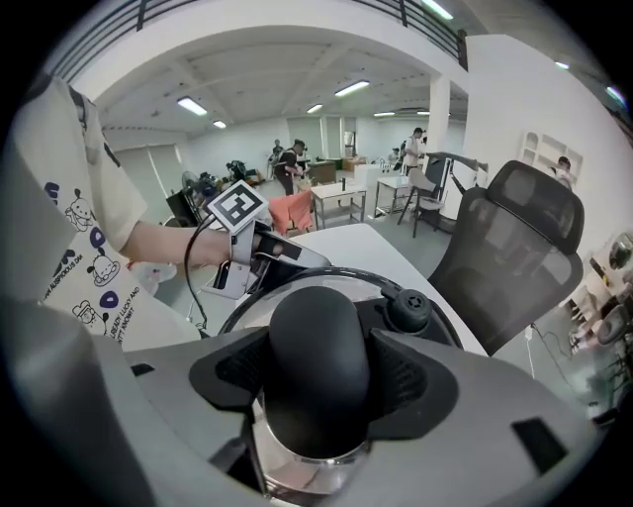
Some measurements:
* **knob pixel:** [316, 337]
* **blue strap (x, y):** not in view
